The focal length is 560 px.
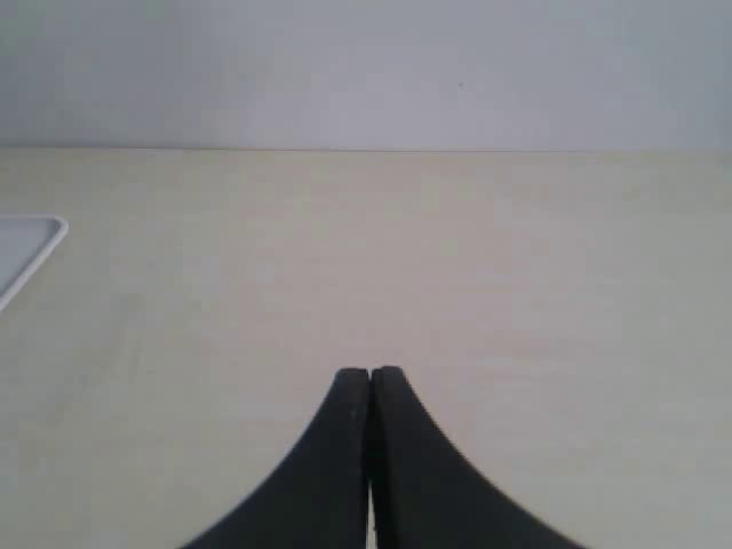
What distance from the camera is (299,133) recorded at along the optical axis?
66.7 cm

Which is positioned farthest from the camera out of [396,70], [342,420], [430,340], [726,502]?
[396,70]

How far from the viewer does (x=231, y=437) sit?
330 mm

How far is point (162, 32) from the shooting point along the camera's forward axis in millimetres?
601

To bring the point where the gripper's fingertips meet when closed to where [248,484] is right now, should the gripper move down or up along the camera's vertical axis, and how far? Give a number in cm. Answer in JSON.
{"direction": "down", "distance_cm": 9.1}

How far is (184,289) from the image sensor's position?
44.5cm

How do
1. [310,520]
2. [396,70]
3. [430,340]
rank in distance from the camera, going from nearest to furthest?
[310,520], [430,340], [396,70]

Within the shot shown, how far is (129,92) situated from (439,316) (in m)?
0.45

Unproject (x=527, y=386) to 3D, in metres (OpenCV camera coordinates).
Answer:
(0.105, 0.086, 0.365)

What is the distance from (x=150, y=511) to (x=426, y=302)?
232 mm

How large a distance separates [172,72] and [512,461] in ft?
1.74

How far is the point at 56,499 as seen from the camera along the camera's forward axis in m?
0.30

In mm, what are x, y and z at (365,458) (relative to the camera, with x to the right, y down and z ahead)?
(0, 33, 92)

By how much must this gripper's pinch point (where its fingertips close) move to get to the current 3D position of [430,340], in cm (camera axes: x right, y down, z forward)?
(4.5, 2.9, 27.9)

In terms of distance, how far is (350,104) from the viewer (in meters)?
0.65

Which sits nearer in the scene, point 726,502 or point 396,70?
point 726,502

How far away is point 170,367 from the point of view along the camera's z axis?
37.5 cm

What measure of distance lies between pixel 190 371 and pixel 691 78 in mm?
599

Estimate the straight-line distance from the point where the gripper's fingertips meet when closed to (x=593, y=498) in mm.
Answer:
237

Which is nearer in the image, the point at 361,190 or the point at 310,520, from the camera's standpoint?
the point at 310,520

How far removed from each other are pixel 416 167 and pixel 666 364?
33.9 centimetres

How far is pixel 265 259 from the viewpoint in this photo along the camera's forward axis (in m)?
0.48

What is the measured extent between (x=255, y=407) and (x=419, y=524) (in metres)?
0.30

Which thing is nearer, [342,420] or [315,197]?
[342,420]

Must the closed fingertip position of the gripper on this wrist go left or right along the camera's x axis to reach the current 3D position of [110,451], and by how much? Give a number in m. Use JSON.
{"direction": "left", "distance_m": 0.145}

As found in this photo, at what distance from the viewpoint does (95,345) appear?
392mm

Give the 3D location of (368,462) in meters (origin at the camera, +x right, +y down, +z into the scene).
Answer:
(0.001, 0.037, 0.100)
